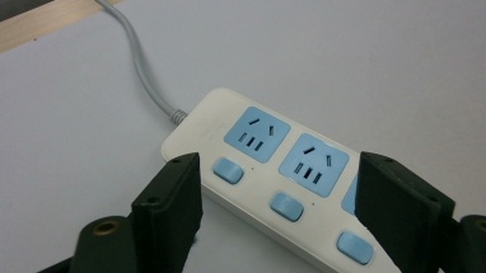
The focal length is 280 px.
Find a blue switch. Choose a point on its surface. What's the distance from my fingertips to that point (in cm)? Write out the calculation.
Where the fingertips would meet: pixel (281, 170), depth ~ 11.4 cm
Blue switch: pixel (227, 169), depth ~ 17.1 cm
Ahead = object depth - fingertip depth = 17.1 - 11.4 = 5.7 cm
Right of the fingertips ~ -2.9 cm
Down from the fingertips ~ 0.3 cm
Distance = sqrt(ahead**2 + right**2 + down**2) = sqrt(5.7**2 + (-2.9)**2 + 0.3**2) = 6.4 cm
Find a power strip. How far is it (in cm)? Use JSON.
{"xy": [279, 173], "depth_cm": 17.0}
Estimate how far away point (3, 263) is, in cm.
17.7
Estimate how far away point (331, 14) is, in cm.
28.8
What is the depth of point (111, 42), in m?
0.277
